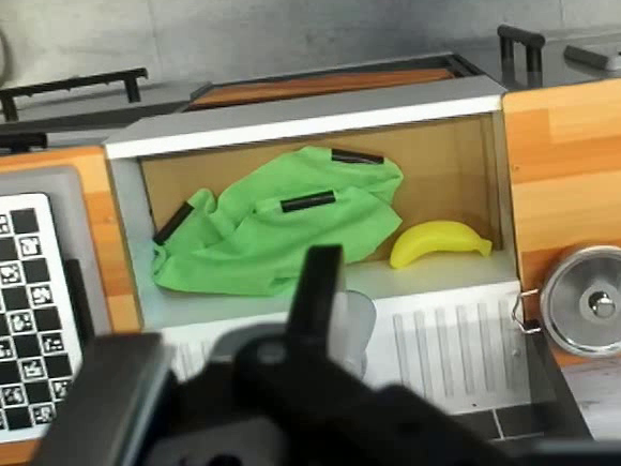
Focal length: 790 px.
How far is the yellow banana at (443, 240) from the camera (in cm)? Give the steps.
Physical size ≈ 8.2 cm
Edges: (392, 248), (478, 235)
Size in pixels = √((478 - 392)² + (248 - 235)²) = 87 px
Depth = focal length × physical size / size in pixels = 790 × 8.2 / 87 = 74.5 cm
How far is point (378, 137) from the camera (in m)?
0.73
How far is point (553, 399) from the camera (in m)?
0.63
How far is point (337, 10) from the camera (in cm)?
117.5
